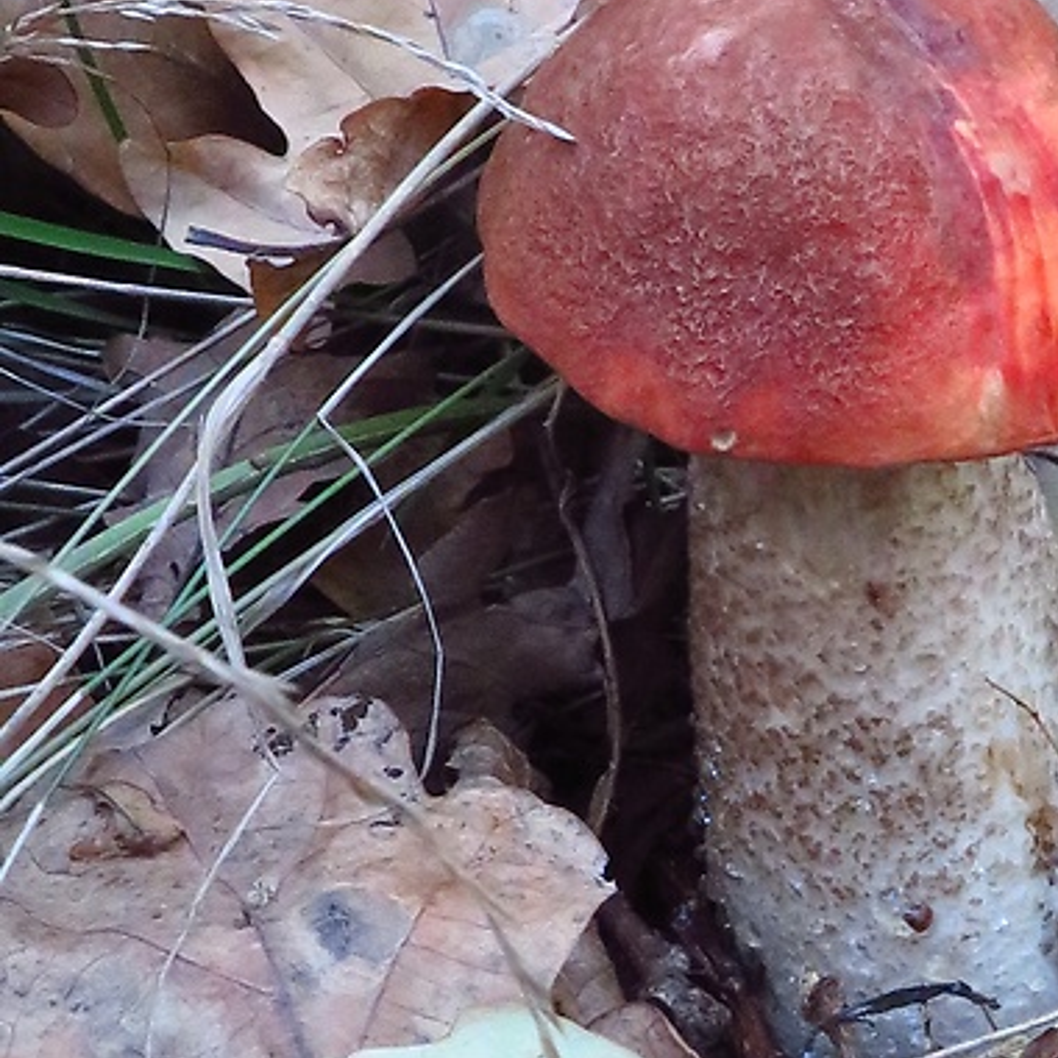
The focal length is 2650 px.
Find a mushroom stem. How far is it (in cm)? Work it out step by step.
Position in the image: (897, 741)
Endpoints: (836, 469), (959, 1037)
Size in pixels = sqrt((959 - 836)^2 + (1037 - 469)^2) = 581 px
Real size: about 6.1 cm
Distance = focal length * real size / size in pixels = 2650 * 6.1 / 581 = 27.8 cm
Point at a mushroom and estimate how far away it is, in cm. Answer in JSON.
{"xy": [856, 427], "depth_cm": 23.2}
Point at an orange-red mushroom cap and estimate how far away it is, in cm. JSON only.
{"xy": [825, 207], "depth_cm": 23.0}
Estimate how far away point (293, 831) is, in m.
0.26
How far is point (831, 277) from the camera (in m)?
0.23
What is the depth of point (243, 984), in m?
0.25
